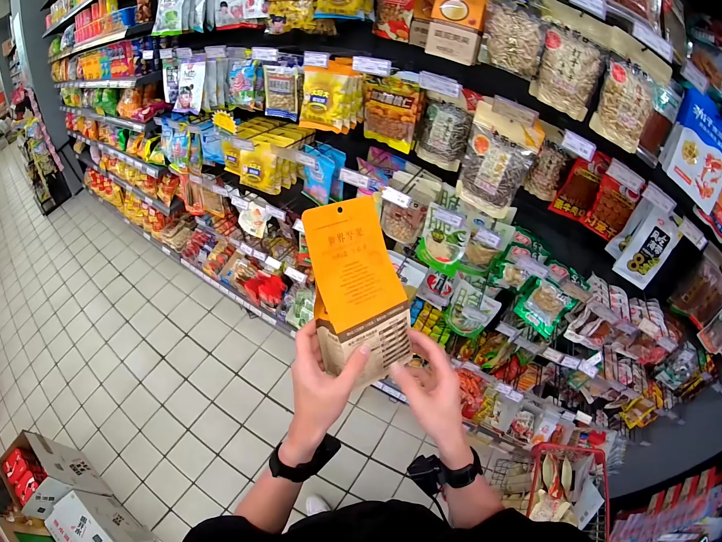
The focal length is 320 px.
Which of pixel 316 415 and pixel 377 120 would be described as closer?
pixel 316 415

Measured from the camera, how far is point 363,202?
394 millimetres

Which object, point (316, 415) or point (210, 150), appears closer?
point (316, 415)

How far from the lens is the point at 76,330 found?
4.615 ft

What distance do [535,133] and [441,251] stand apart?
490 millimetres

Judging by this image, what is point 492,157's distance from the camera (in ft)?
2.304

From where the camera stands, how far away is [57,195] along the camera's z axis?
2.033 metres

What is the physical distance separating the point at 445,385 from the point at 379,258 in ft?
0.589

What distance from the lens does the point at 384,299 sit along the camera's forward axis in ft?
1.275

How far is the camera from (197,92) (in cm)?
88.0

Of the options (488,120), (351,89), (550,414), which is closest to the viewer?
(488,120)

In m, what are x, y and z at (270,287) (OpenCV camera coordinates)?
(-0.458, 0.086, 1.558)

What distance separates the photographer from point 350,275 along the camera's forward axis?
0.383 m

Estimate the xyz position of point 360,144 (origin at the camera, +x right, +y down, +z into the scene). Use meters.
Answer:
(0.004, -0.447, 1.058)

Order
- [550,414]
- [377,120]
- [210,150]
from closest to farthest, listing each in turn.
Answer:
1. [377,120]
2. [210,150]
3. [550,414]

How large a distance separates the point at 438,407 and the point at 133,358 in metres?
1.790

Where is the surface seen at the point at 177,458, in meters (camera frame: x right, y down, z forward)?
(-0.856, 0.933, 1.143)

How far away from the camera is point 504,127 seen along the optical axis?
648 mm

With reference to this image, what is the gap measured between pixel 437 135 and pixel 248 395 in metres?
1.450

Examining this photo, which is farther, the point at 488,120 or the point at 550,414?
the point at 550,414

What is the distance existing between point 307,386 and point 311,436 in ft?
0.212

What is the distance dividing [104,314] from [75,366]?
1.376 ft

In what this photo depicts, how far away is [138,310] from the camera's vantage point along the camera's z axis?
1.613m
